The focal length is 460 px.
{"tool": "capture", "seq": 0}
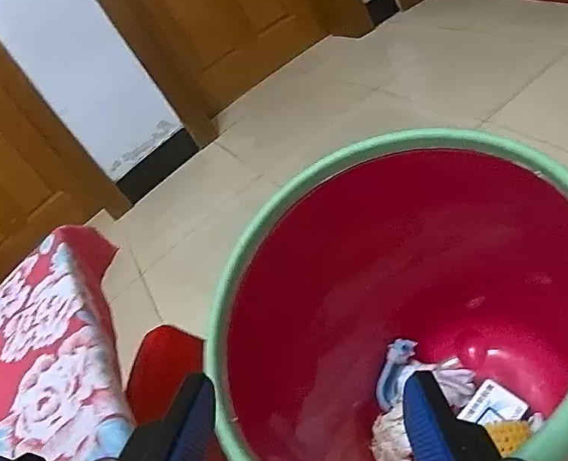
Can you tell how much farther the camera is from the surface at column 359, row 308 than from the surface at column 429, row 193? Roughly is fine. Around 71 mm.
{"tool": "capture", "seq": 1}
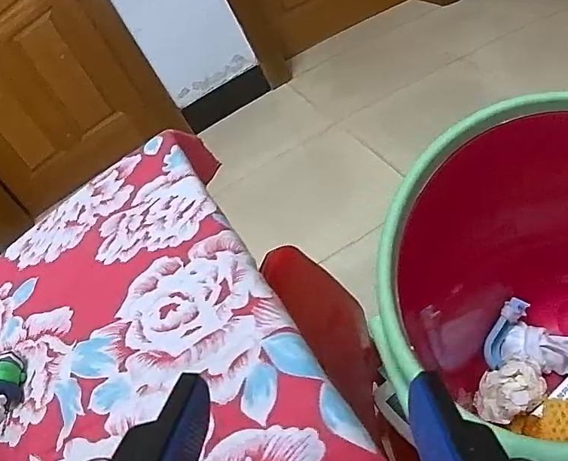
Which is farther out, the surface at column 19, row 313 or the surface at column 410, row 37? The surface at column 410, row 37.
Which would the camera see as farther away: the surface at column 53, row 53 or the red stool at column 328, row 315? The surface at column 53, row 53.
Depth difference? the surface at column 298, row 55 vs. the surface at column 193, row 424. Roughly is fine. Around 1894 mm.
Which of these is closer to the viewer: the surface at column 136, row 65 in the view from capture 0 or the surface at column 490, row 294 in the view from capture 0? The surface at column 490, row 294 in the view from capture 0.
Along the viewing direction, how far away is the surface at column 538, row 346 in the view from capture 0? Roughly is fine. Around 369 mm.
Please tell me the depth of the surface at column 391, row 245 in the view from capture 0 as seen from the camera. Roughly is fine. Around 359 mm.
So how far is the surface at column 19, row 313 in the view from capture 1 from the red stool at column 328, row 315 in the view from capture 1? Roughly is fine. Around 272 mm.
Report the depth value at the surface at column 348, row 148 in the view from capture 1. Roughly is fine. Around 1314 mm.
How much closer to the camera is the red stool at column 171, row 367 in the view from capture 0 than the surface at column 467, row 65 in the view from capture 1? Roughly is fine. 1021 mm.
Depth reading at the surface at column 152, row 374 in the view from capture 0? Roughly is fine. Around 356 mm.
